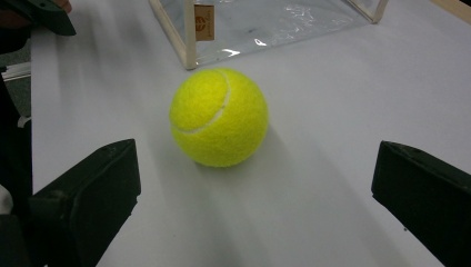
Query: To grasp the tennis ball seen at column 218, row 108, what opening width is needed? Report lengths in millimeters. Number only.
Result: 61
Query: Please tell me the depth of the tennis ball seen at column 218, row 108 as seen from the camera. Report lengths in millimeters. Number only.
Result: 136
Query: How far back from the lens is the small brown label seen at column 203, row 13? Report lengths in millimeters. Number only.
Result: 210
